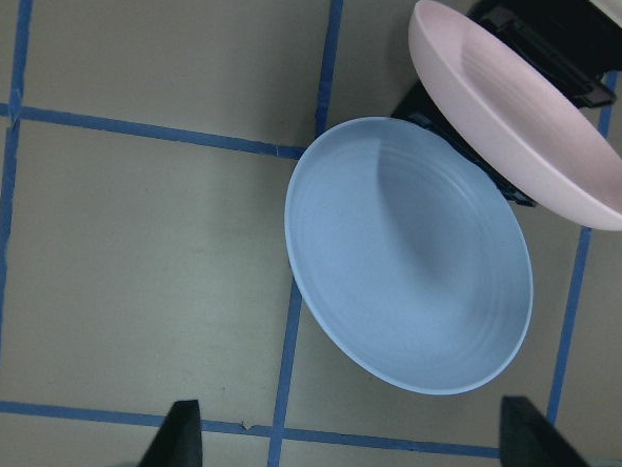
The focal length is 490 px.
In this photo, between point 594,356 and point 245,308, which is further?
point 594,356

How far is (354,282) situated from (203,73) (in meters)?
0.20

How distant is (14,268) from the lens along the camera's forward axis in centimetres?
38.9

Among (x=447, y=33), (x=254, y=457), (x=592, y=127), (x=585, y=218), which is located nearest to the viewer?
(x=585, y=218)

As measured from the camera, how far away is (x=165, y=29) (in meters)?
0.38

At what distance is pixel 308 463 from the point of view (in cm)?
42.6

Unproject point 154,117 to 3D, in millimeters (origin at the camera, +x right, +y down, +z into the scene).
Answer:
(-124, -92, 387)

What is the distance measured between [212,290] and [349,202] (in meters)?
0.14

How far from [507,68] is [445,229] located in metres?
0.13

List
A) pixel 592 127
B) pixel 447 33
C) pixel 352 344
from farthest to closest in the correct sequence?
1. pixel 592 127
2. pixel 447 33
3. pixel 352 344

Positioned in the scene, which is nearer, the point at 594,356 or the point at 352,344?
the point at 352,344

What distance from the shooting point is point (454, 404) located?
1.420 feet

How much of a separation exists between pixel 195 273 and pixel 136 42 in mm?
188

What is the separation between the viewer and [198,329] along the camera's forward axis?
0.41 metres

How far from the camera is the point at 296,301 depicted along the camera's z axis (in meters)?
0.41

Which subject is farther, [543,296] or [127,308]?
[543,296]

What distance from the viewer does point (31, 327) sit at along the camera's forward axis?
15.53 inches

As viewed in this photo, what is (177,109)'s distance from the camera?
388mm

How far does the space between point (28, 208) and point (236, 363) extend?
0.21m

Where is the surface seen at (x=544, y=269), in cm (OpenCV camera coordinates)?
(20.4, 3.2, 42.7)

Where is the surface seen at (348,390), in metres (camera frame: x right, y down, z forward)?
(0.033, 0.136, 0.423)

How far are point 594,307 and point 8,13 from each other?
541mm

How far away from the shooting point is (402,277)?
366mm
